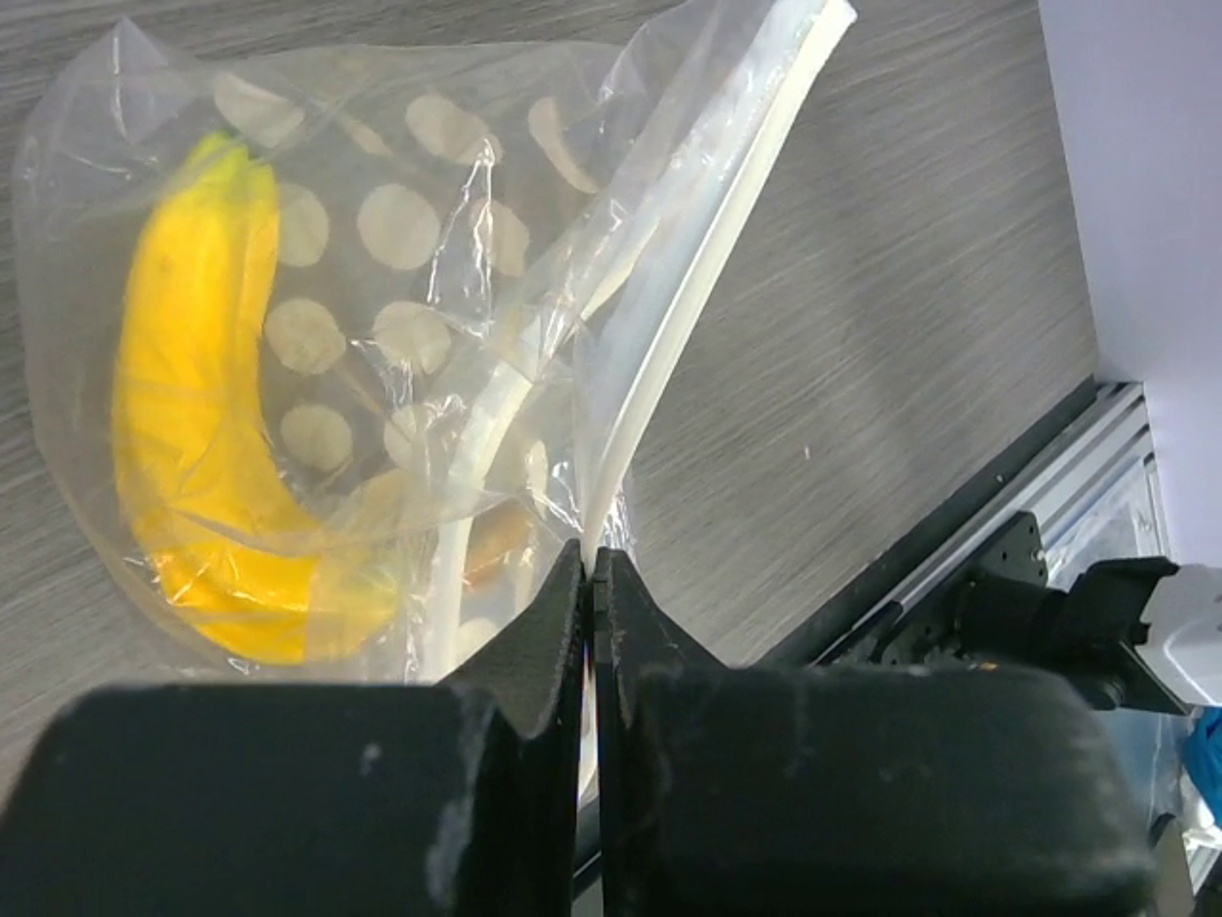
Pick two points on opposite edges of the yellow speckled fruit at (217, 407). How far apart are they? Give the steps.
Physical span: about 17.1 cm
Edges: (158, 206), (293, 662)
Span in pixels = sqrt((293 - 158)^2 + (662 - 206)^2) = 476 px
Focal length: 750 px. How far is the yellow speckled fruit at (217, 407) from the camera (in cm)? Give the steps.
Distance = focal length * physical span / span in pixels = 750 * 17.1 / 476 = 26.9 cm
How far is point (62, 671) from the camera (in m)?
0.265
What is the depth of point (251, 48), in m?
0.283
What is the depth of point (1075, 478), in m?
0.631
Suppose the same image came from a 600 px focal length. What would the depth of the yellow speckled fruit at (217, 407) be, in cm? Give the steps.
Distance = focal length * physical span / span in pixels = 600 * 17.1 / 476 = 21.6 cm
